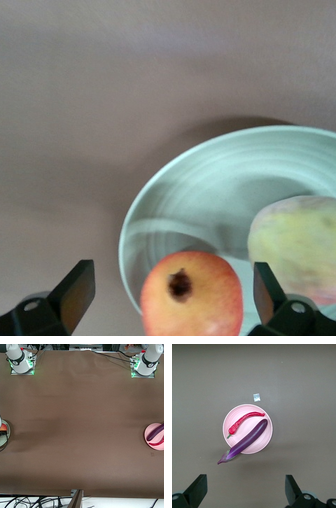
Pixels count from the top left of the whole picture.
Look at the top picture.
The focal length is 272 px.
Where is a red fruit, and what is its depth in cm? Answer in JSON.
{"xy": [191, 293], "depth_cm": 16.2}
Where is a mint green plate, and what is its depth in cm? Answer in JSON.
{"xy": [200, 188], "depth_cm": 20.1}
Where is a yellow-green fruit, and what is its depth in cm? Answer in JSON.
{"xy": [316, 247], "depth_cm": 15.5}
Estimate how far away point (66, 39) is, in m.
0.174
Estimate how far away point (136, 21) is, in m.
0.168
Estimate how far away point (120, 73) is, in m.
0.180
